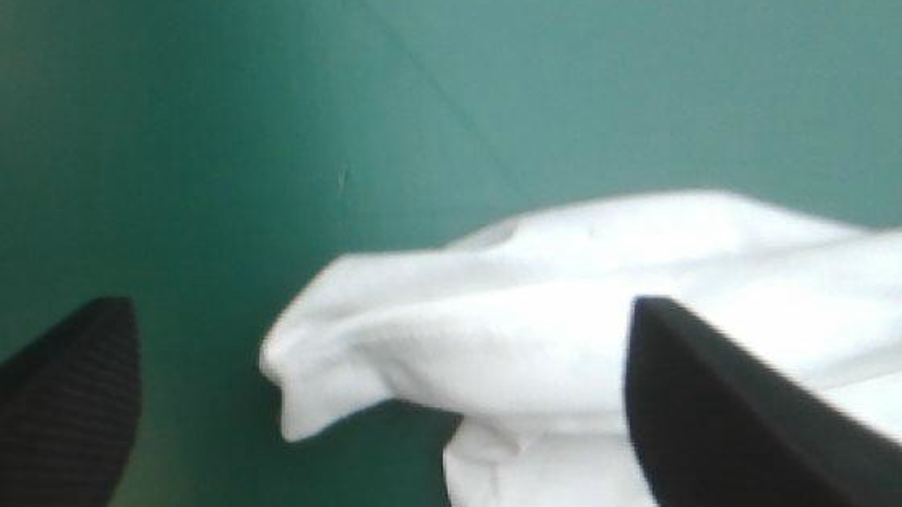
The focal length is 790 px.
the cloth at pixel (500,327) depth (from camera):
21 centimeters.
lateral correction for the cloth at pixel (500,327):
3 centimeters right.
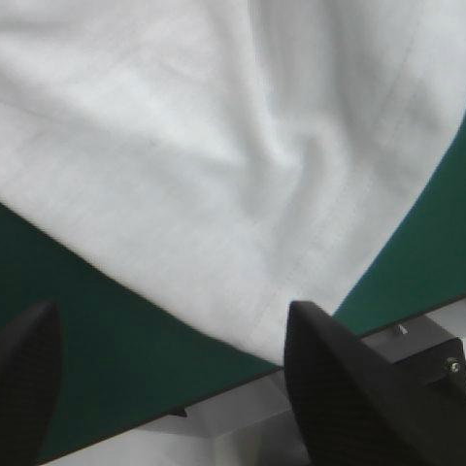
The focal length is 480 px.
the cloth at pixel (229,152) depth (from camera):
17 centimeters.
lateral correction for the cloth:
2 centimeters right.
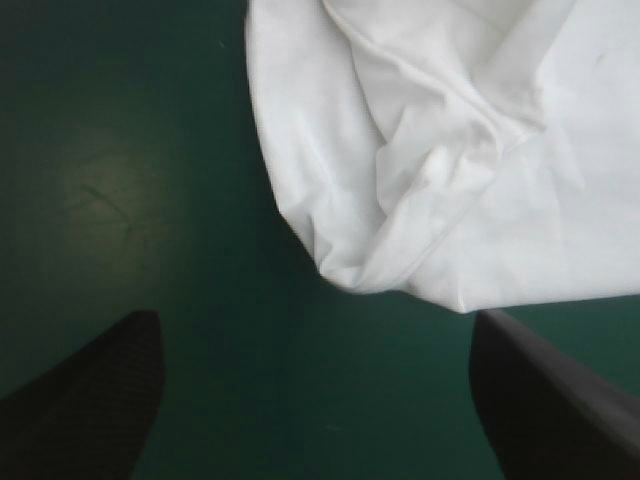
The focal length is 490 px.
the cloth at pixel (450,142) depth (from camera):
21 centimeters.
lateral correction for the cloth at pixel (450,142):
6 centimeters right.
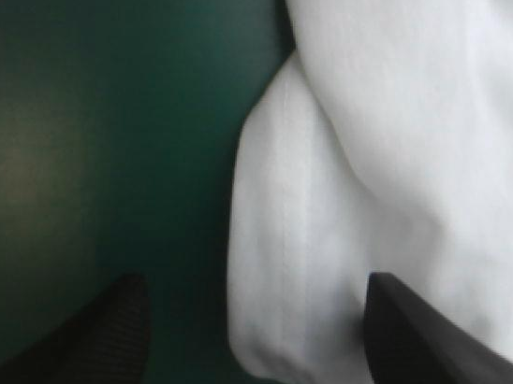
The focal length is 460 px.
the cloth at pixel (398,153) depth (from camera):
12 centimeters.
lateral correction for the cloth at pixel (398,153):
4 centimeters right.
